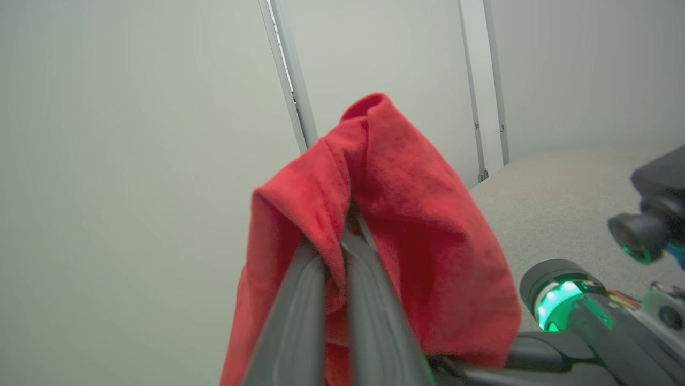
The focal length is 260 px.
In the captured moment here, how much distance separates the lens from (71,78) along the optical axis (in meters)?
0.451

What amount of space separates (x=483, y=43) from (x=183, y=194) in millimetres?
1304

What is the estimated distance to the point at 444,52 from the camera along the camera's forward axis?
1.201m

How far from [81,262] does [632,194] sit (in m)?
1.149

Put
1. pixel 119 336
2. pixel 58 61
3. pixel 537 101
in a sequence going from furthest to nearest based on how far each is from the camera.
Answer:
1. pixel 537 101
2. pixel 119 336
3. pixel 58 61

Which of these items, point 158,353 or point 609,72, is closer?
point 158,353

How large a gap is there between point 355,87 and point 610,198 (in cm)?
72.8

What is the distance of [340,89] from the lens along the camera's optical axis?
2.758ft

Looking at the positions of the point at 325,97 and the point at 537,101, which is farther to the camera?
the point at 537,101

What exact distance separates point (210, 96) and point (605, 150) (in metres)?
1.252

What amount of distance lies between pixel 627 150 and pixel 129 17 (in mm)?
1415

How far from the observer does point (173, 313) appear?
22.67 inches

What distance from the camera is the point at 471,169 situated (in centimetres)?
140.7

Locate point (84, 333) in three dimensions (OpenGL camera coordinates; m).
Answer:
(-0.498, -0.287, -0.476)

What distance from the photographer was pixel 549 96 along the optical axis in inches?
40.20

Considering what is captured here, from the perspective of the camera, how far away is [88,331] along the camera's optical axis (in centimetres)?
48.0

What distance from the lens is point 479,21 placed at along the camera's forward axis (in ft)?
3.667

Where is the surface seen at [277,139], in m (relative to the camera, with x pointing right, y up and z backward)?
(-0.177, 0.125, -0.719)

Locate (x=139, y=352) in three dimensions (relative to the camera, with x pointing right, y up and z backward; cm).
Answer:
(-43.1, -35.7, -53.6)

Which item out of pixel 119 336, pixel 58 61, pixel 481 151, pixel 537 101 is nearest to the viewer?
pixel 58 61

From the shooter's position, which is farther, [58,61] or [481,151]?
[481,151]

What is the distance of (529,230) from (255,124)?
0.665 m

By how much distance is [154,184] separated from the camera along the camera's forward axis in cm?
54.5
